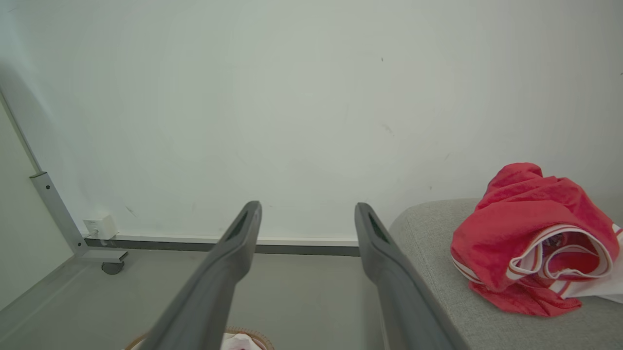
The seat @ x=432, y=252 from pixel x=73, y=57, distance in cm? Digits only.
102.0

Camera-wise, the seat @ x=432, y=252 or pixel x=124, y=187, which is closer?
seat @ x=432, y=252

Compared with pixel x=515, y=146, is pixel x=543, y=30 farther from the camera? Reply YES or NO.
NO

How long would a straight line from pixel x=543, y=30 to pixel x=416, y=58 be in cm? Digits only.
26.9

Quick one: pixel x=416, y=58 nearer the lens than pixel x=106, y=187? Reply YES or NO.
YES

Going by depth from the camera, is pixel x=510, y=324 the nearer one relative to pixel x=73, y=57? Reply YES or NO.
YES

